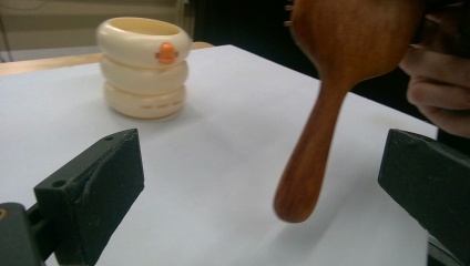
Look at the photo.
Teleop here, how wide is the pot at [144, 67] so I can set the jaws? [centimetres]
about 9.7 centimetres
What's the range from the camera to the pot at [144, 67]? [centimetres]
about 25.8 centimetres
